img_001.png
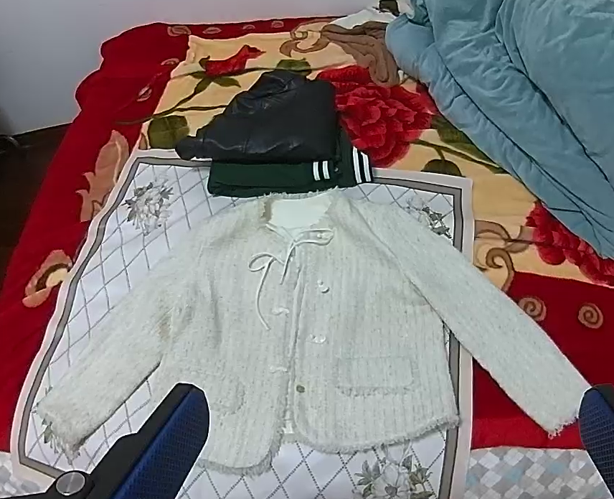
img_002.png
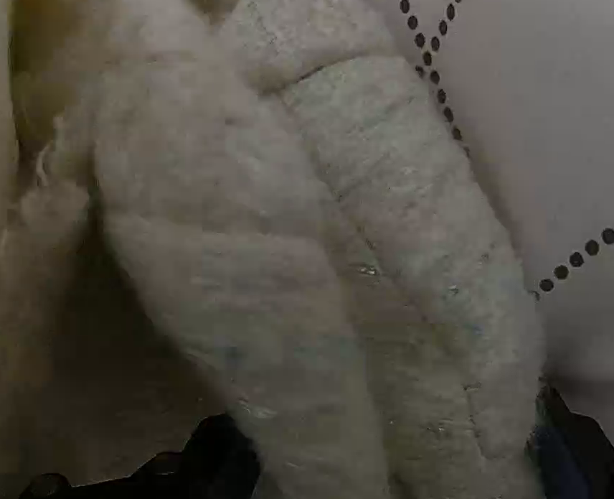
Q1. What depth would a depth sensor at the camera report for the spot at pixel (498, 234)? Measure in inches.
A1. It's about 3.3 inches away.

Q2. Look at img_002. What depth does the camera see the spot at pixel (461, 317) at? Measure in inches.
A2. It's about 3.1 inches away.

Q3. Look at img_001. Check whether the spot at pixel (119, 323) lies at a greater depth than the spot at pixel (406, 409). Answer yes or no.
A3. yes

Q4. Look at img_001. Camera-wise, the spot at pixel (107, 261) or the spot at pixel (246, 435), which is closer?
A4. The spot at pixel (246, 435).

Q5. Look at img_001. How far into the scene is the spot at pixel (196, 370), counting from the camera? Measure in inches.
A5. Roughly 14.5 inches from the viewpoint.

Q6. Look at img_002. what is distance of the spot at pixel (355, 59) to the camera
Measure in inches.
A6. I'd say 3.2 inches.

